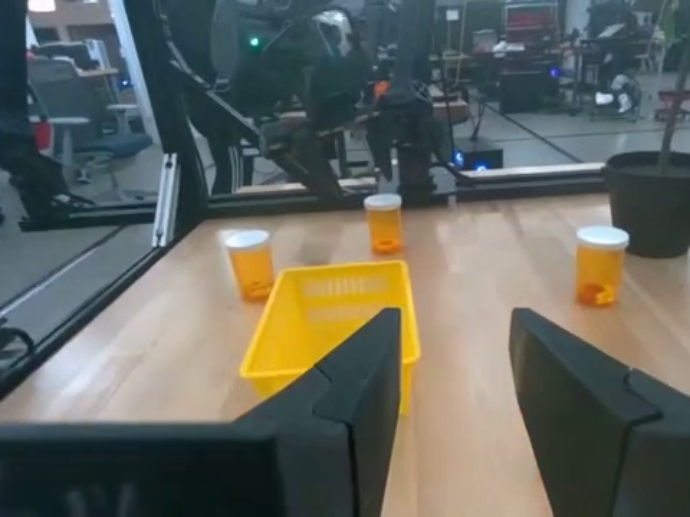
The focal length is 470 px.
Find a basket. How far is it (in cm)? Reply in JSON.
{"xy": [327, 299], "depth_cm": 41.3}
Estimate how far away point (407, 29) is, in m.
0.627
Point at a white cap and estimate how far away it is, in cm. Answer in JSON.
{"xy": [603, 237], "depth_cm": 42.4}
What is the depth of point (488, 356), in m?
0.379
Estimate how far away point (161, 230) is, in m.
0.653
